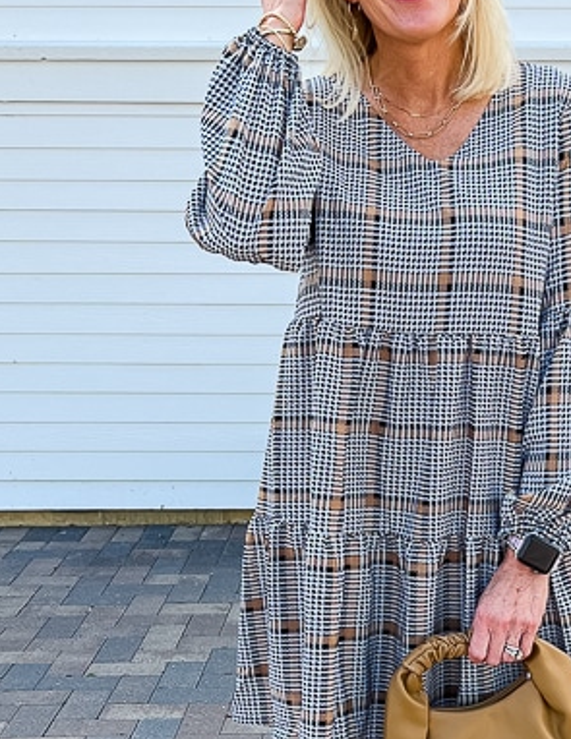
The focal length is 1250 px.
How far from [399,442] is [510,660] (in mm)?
327

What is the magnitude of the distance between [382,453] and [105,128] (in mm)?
3244

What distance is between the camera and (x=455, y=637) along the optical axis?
166 centimetres

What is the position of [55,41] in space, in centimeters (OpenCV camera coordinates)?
(-83, -118, 459)

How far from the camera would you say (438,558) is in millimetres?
1670

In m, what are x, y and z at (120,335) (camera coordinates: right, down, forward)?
(-0.62, -0.13, 4.81)

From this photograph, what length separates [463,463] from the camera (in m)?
1.66

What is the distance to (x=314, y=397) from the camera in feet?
5.51

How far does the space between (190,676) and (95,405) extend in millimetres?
1559

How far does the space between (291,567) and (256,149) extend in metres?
0.57

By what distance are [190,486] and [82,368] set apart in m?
0.62

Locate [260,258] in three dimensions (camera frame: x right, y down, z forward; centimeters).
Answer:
(-3, -15, 166)

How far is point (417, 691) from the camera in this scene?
63.3 inches

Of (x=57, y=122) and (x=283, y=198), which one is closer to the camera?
(x=283, y=198)

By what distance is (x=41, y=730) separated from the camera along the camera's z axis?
3.28m

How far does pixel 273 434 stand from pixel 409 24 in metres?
0.58

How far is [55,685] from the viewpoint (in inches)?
139

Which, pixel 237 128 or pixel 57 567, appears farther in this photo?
pixel 57 567

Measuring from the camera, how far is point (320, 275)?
169cm

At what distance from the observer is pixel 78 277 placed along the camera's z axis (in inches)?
188
